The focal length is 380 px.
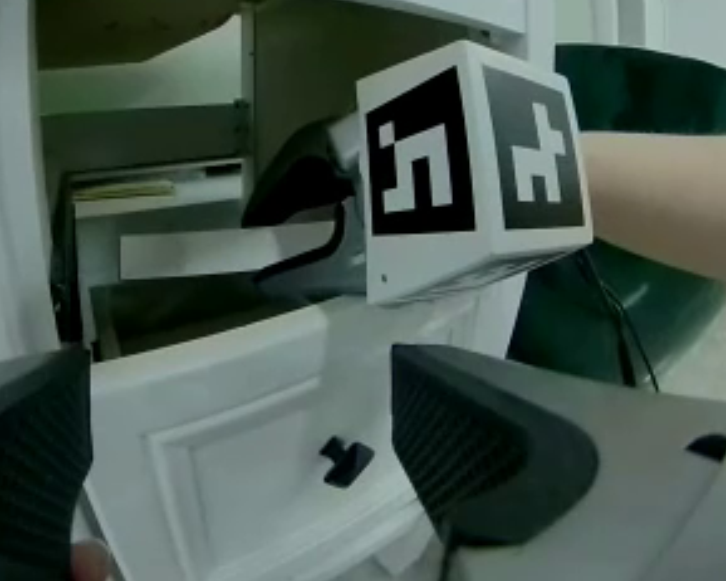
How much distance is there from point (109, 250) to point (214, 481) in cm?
47.9

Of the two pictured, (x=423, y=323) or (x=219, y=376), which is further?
(x=423, y=323)

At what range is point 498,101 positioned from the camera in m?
0.109

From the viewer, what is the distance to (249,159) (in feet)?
1.875

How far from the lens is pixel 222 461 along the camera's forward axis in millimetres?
182

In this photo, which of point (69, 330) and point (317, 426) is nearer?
point (69, 330)

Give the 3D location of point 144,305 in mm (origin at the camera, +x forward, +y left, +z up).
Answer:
(342, 211, -25)

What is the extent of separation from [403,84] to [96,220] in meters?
0.546

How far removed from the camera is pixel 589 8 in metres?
1.526

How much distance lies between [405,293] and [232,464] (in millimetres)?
125

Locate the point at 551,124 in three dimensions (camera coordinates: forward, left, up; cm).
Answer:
(12.6, -7.0, 5.4)

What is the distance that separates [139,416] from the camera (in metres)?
0.140

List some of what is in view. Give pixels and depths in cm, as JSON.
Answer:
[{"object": "small black knob", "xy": [342, 459], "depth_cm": 22.9}, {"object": "pulled-out drawer", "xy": [217, 491], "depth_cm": 19.0}]

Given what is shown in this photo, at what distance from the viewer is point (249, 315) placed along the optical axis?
0.424m

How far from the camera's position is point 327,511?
27.4 centimetres

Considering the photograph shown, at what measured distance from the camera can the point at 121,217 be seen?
50.6cm

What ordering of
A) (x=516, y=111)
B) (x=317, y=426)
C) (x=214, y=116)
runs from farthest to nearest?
(x=214, y=116) → (x=317, y=426) → (x=516, y=111)

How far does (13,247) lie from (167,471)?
0.119 metres
